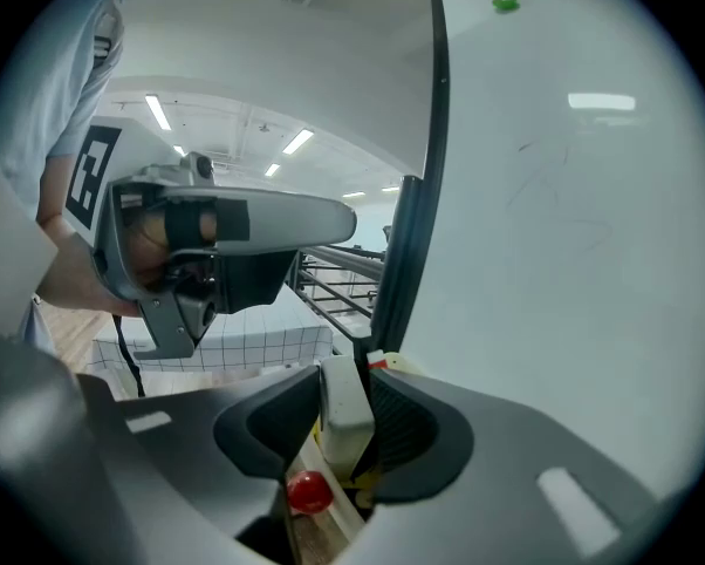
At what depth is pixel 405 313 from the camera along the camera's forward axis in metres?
0.16

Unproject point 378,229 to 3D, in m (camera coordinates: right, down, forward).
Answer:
(0.776, -1.573, 5.066)

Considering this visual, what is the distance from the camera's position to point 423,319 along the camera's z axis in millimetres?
150

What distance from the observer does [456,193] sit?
121 millimetres

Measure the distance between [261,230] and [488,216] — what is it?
14.4cm

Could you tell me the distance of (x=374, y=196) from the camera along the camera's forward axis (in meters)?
4.91

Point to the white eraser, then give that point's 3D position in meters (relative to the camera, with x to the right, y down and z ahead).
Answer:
(343, 416), at (-0.005, 0.077, 0.087)

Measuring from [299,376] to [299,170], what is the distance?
5.52 metres

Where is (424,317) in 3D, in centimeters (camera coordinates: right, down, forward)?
(6.4, 3.1, 14.9)

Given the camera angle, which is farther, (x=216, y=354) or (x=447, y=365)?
(x=216, y=354)

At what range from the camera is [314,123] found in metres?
1.33

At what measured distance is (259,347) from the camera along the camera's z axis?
0.53 meters

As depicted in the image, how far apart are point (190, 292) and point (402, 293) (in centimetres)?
17.2

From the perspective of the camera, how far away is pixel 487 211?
0.338 ft

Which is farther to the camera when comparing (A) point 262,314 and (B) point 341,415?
(A) point 262,314

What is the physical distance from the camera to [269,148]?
11.876 ft
